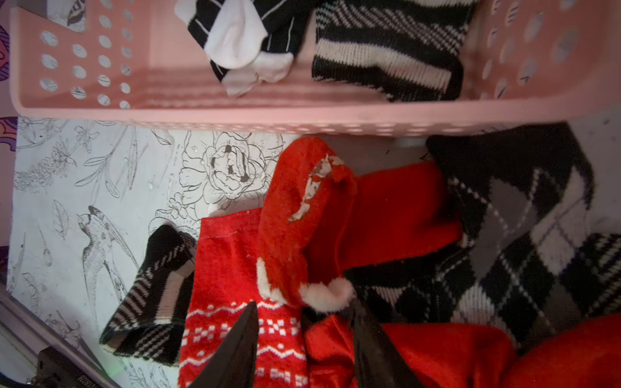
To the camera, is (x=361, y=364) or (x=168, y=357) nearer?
(x=361, y=364)

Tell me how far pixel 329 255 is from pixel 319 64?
0.106m

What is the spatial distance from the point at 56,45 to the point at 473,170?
0.900 ft

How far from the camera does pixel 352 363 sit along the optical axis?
0.370ft

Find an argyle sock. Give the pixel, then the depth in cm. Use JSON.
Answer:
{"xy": [524, 215], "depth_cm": 9.3}

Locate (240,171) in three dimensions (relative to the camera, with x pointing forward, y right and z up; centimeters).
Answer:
(18.5, -5.4, 1.4)

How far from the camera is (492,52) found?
10.3 cm

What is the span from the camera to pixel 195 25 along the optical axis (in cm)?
16.7

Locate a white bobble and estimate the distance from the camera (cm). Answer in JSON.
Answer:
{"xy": [327, 295], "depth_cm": 8.8}

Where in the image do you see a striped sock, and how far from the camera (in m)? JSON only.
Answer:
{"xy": [150, 295], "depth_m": 0.160}

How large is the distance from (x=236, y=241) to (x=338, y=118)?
0.115 m

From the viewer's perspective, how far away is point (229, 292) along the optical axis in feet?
0.495

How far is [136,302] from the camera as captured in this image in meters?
0.157

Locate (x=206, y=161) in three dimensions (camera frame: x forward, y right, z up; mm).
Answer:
(197, -88, 24)

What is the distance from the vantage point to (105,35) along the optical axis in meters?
0.180

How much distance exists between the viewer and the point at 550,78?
0.066 metres

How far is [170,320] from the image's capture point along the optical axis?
150mm

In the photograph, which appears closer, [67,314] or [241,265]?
[241,265]

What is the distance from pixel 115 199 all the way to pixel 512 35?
1.103 feet

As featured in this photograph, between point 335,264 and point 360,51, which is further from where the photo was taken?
point 360,51
